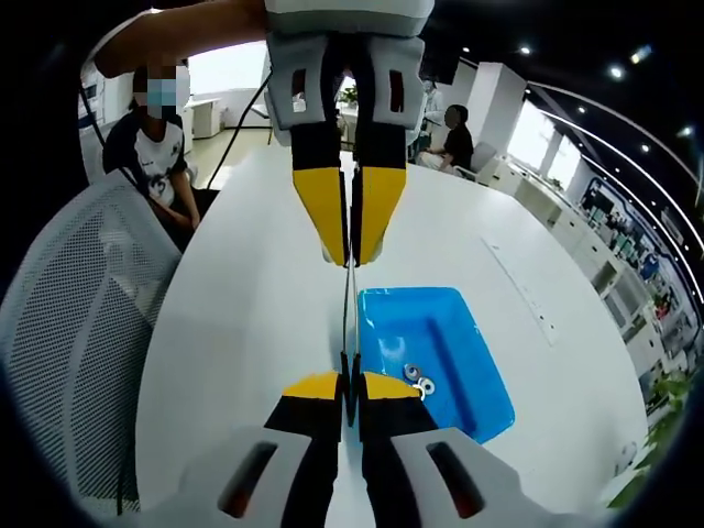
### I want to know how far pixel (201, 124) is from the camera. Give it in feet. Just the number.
9

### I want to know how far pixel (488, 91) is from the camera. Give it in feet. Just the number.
8

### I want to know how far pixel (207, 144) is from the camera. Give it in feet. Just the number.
9

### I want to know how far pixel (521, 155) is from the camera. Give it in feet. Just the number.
11

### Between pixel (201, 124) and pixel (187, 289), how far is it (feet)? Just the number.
14

